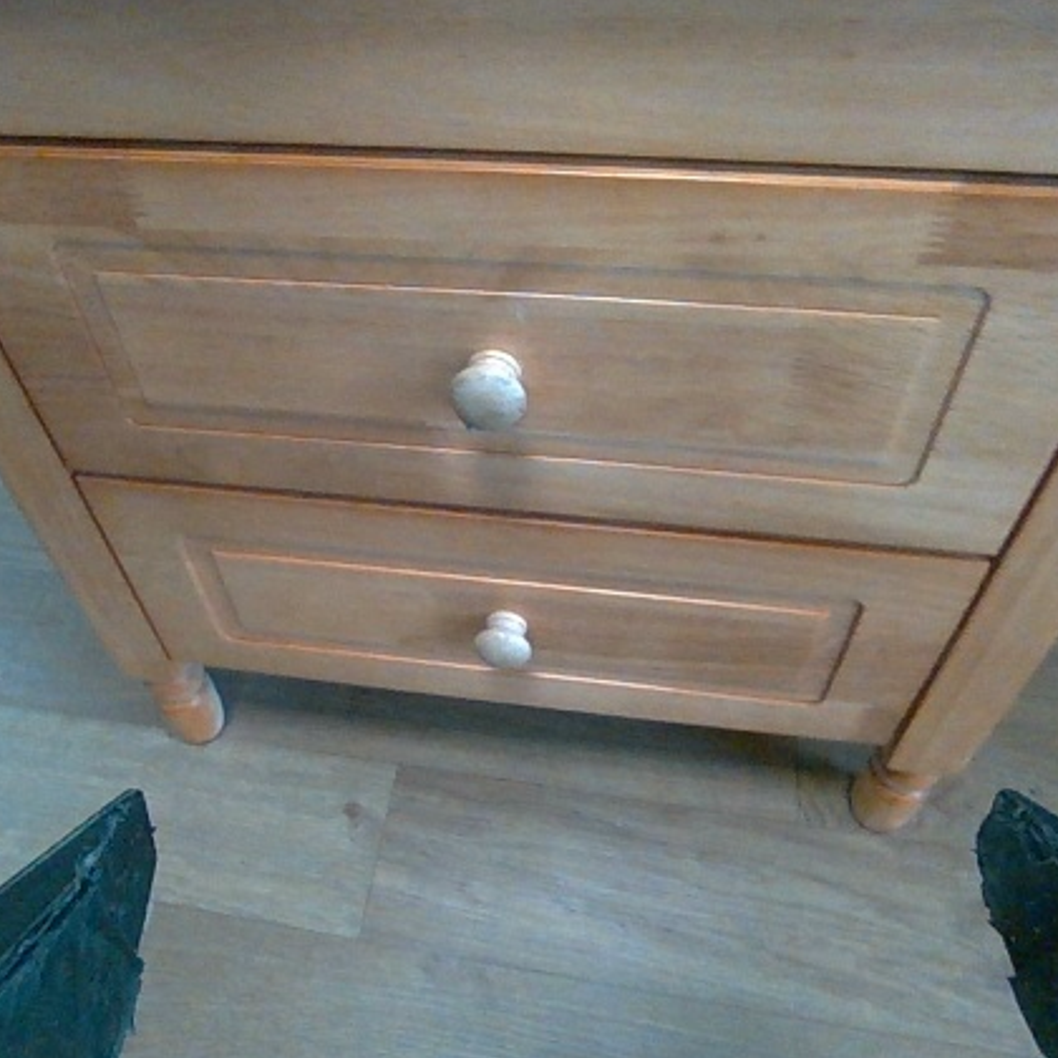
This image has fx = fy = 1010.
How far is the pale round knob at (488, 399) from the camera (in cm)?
32.4
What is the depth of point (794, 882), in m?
0.544
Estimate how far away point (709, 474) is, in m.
0.352
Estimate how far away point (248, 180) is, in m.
0.292
